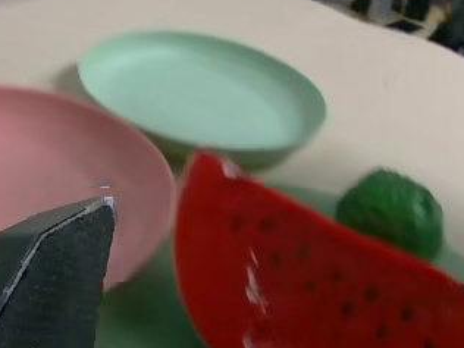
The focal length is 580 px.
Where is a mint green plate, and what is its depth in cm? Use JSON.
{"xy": [198, 90], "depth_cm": 47.8}
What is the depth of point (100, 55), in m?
0.45
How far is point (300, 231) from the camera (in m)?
0.23
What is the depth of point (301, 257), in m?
0.23
